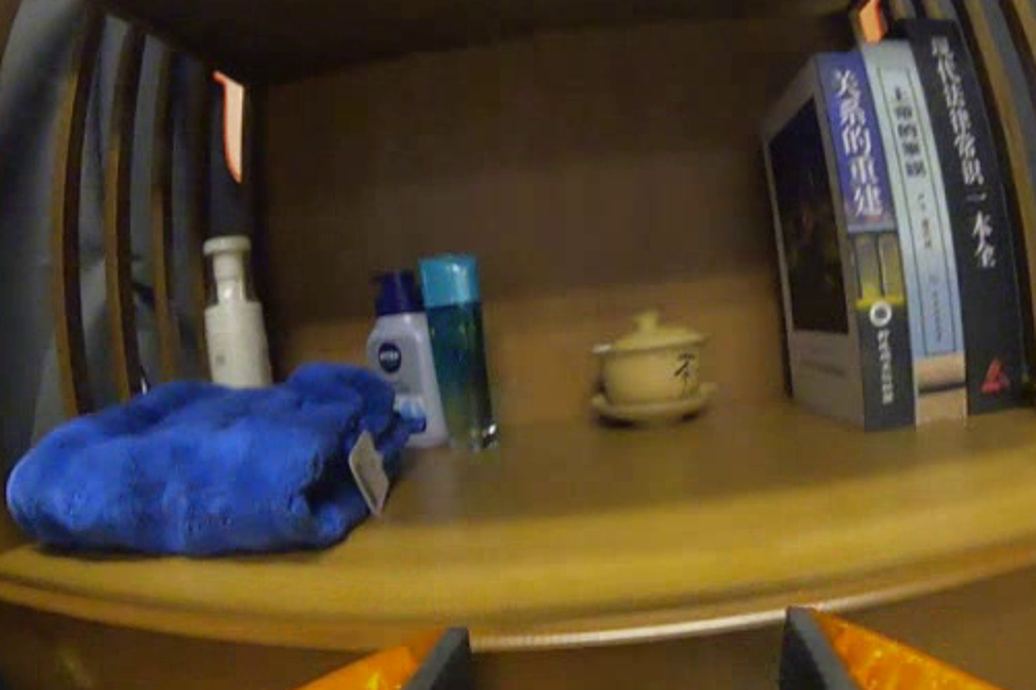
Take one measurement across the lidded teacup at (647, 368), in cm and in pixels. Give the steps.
True size ≈ 7.4 cm
Edges: (594, 368), (699, 368)
Size in pixels = 699 − 594 = 105 px
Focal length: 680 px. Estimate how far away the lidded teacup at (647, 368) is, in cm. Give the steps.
Distance from the camera = focal length × true size / size in pixels = 680 × 7.4 / 105 = 47.9 cm
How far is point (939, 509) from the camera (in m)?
0.219
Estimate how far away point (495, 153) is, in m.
0.542
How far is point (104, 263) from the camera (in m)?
0.336
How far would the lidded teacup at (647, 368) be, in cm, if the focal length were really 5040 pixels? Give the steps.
Distance from the camera = focal length × true size / size in pixels = 5040 × 7.4 / 105 = 355.2 cm
